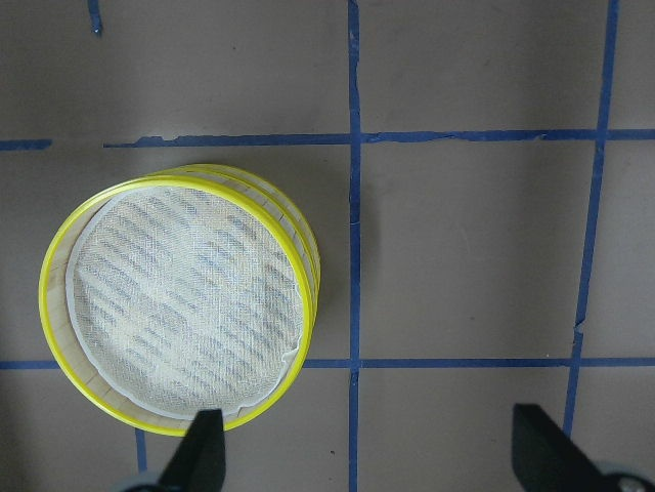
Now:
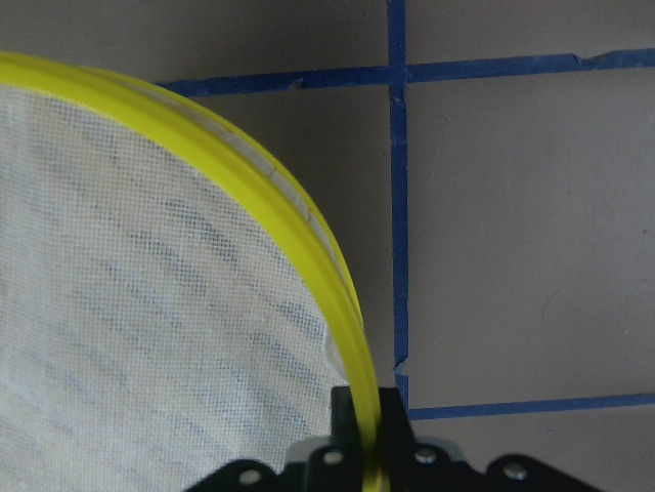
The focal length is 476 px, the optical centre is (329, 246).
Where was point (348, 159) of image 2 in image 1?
[564, 184]
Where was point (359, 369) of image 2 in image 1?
moved
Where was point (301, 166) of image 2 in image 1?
[534, 187]
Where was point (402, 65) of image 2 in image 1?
[605, 129]
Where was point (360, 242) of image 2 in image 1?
[564, 237]
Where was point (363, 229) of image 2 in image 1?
[567, 229]
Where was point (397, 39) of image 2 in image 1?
[603, 114]
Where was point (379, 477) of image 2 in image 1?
moved
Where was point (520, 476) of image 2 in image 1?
on the gripper
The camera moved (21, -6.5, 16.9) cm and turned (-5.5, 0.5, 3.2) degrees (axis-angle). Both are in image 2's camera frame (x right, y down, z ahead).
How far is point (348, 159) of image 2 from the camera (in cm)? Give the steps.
Match in image 1: (564, 184)
Lens distortion: small
Without the rotation = (564, 184) rotated by (5.5, -0.5, -3.2) degrees = (558, 124)
Parallax in x = 558 − 348 = 210 px
Pixels from centre = 558 − 329 = 229 px
Depth = (focal length × move right − pixels from centre × move ahead) / parallax = (476 × 21 − 229 × 16.9) / 210 = (9996 − 3870.1) / 210 = 6125.9 / 210 = 29.2 cm
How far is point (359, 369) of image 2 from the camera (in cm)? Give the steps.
Match in image 1: it moved, so can't triangulate
Depth by eye ≈ 12.0 cm
